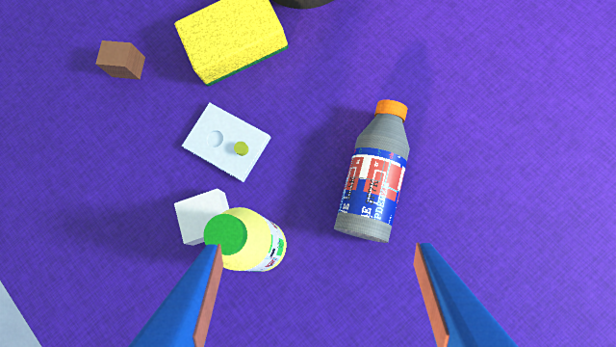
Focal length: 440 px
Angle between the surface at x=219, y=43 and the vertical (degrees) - 90°
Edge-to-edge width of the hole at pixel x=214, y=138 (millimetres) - 19 millimeters
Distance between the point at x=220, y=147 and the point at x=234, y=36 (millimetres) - 117 millimeters
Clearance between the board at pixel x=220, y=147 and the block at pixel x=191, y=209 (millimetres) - 19 millimeters
